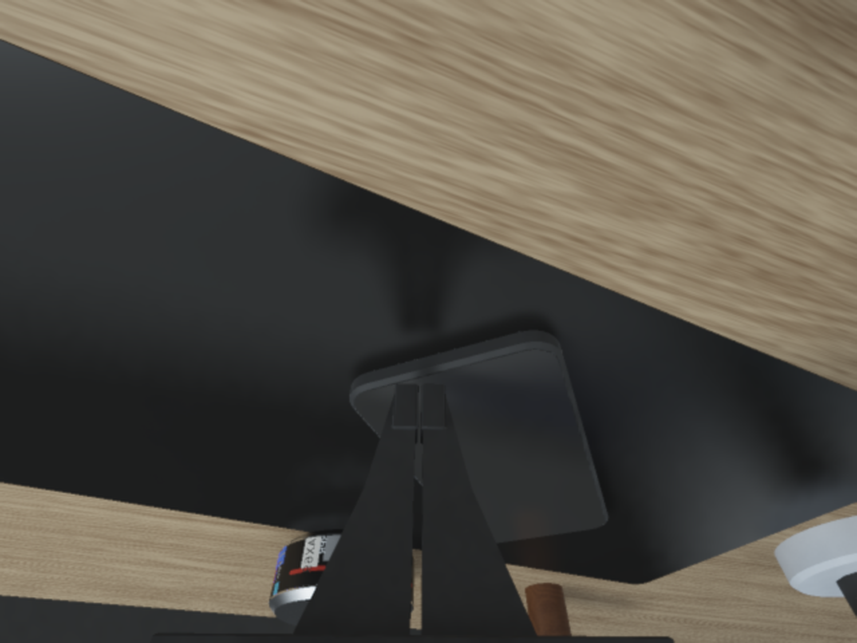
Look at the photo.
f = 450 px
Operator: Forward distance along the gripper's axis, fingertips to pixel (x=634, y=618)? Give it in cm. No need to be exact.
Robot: about 3 centimeters
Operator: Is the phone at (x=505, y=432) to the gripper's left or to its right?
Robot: right
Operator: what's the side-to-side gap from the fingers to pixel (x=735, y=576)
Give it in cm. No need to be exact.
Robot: right: 23 centimeters
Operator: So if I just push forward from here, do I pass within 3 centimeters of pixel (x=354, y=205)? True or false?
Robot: false
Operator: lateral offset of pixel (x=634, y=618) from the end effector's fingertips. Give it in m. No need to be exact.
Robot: right: 0.19 meters
